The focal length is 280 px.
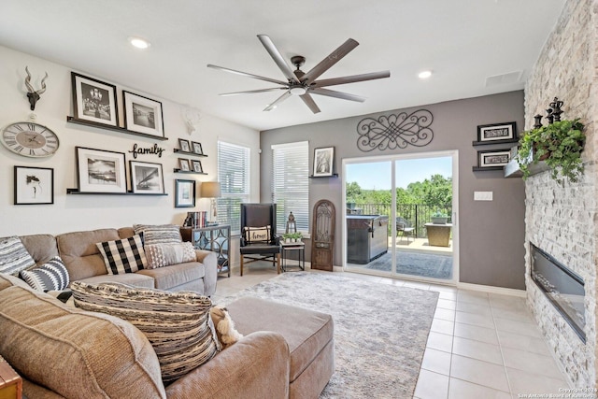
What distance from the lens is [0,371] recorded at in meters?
0.68

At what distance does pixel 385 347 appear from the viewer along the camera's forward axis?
98.7 inches

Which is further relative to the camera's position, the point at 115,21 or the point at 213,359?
the point at 115,21

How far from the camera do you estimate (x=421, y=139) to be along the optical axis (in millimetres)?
4500

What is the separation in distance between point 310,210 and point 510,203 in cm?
314

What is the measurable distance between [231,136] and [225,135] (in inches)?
5.7

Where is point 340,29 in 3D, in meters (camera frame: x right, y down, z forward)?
(0.36, -1.48, 2.46)

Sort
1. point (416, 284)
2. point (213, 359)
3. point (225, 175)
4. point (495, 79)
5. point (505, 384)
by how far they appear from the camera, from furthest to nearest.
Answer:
point (225, 175) > point (416, 284) > point (495, 79) > point (505, 384) > point (213, 359)

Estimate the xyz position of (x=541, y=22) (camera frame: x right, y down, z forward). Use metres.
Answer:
(2.02, -1.47, 2.37)

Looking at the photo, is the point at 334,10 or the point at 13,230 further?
the point at 13,230

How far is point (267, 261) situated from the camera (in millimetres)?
5219

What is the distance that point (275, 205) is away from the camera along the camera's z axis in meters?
5.45

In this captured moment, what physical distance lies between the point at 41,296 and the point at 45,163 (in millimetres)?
2703

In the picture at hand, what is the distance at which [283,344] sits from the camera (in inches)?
56.6

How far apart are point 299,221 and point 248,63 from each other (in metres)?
3.30

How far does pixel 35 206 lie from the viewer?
293 cm

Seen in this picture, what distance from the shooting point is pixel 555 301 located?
242 cm

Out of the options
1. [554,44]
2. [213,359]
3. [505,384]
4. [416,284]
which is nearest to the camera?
[213,359]

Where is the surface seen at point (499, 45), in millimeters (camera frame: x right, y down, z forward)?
(1912, -1471, 2705)

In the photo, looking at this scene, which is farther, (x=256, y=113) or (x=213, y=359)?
(x=256, y=113)

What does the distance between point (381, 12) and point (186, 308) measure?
247 cm

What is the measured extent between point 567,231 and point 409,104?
9.44 feet

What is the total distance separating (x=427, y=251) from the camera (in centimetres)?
461
